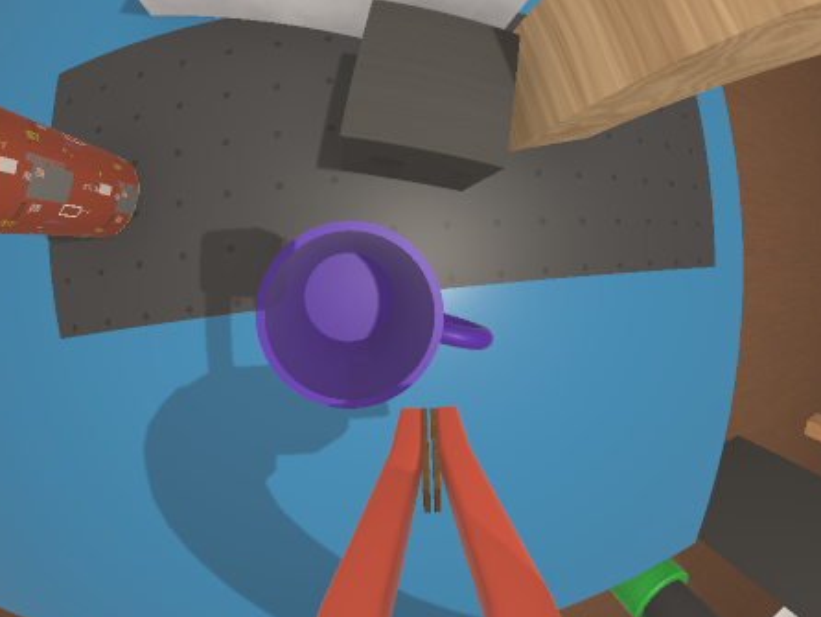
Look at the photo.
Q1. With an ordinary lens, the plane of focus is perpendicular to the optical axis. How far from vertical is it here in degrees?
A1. 78°.

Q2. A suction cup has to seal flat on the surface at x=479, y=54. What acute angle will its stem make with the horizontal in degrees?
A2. 90°.

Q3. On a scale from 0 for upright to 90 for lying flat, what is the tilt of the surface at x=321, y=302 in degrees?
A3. 90°.

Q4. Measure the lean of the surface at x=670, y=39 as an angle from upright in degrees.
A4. 0°.

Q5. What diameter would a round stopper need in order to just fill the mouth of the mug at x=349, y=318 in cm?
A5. 6.7 centimeters.

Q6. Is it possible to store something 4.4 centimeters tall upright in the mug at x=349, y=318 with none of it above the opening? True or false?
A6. True.

